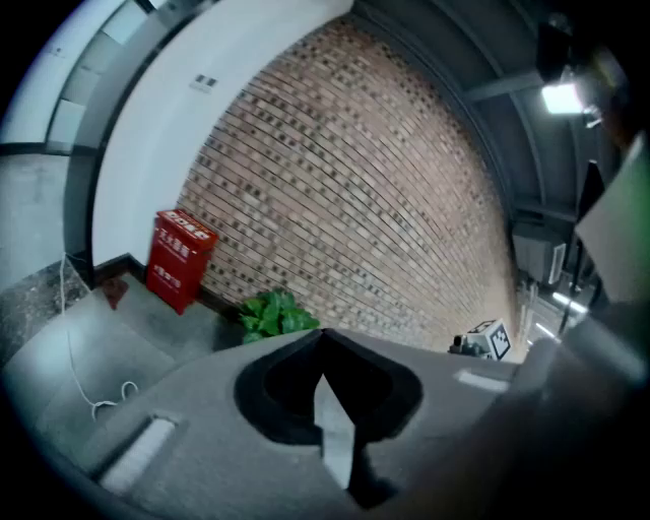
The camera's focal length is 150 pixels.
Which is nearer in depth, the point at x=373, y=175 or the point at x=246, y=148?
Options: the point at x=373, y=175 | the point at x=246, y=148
the point at x=246, y=148
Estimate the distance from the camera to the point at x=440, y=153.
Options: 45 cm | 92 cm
92 cm
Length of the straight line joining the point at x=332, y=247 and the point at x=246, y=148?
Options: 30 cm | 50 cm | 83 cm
83 cm
